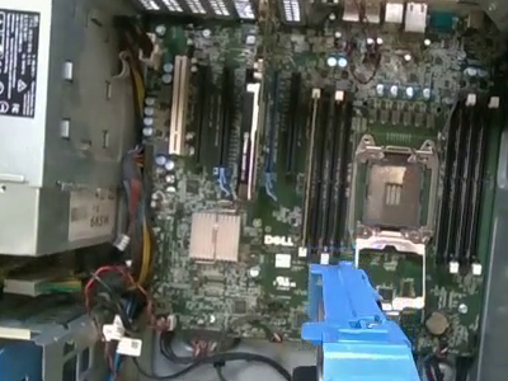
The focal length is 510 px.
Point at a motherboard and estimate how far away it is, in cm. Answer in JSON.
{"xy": [338, 140], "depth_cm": 45.3}
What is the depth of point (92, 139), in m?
0.379
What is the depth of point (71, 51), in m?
0.335
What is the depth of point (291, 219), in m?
0.462
